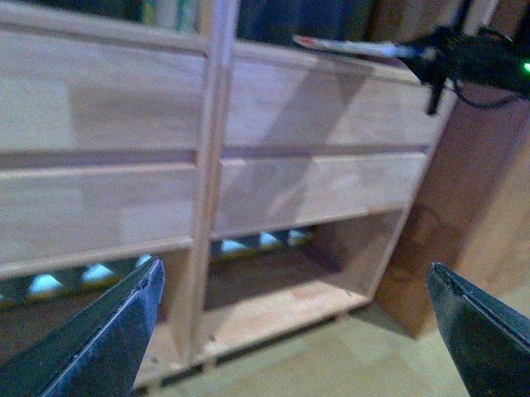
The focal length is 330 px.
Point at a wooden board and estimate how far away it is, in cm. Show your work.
Pixel: (74, 95)
Edges: (102, 44), (102, 150)
Apparent size = 150 − 44 = 106 px
Physical size ≈ 12.9 cm
Depth = focal length × physical size ÷ apparent size = 330 × 12.9 ÷ 106 = 40.2 cm
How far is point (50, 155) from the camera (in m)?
0.41
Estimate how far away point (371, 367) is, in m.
0.93
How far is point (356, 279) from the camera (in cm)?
108.4
